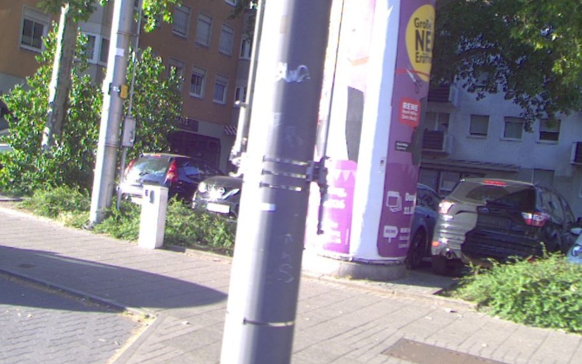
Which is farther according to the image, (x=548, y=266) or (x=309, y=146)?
(x=548, y=266)

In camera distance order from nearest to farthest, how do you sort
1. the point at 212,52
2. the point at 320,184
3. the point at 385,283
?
the point at 320,184
the point at 385,283
the point at 212,52

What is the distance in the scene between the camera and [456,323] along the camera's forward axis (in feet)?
21.9

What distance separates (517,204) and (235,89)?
95.4 ft

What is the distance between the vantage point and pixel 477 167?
121ft

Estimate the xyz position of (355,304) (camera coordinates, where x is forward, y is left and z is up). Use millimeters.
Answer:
(7051, -726, -1322)

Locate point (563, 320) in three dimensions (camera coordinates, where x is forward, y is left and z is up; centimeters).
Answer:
(683, -293, -144)

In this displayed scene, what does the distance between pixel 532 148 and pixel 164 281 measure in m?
32.8

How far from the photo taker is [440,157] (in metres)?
38.6

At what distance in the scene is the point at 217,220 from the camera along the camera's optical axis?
1033 centimetres

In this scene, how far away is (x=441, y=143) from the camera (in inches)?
1473

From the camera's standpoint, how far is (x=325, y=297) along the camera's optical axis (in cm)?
720

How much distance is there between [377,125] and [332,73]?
4.51 metres

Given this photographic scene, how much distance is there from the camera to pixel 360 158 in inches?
321

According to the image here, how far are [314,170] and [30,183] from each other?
463 inches

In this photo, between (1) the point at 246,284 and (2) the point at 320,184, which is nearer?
(2) the point at 320,184

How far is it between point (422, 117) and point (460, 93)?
3122 cm

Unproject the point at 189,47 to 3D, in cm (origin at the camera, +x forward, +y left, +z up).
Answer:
(3312, 541, 688)

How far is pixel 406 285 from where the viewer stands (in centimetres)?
820

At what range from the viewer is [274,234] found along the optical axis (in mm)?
3656

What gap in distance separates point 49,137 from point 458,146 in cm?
2856

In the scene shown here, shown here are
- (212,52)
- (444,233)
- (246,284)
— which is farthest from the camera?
(212,52)

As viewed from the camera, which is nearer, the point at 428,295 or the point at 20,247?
the point at 428,295
